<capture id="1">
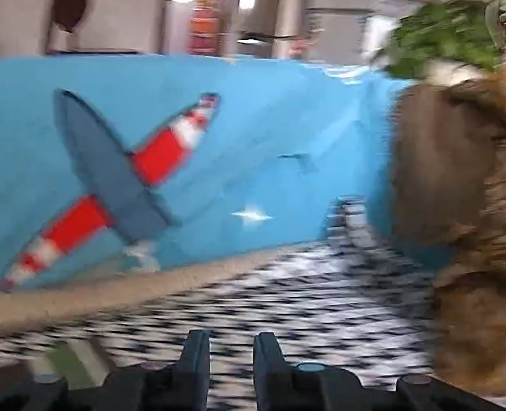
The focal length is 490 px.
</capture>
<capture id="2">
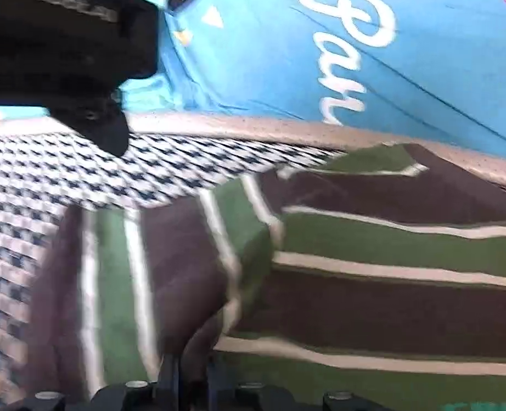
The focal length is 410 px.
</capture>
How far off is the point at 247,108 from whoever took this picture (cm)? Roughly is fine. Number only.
39
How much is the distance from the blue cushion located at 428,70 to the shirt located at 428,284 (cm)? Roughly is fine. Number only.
24
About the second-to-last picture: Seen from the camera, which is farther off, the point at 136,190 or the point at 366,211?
point at 366,211
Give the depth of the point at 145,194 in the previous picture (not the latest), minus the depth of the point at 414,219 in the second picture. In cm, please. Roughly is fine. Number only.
16
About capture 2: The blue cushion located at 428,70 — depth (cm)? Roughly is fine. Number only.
33
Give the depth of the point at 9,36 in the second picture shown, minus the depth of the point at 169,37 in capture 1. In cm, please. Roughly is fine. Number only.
-381
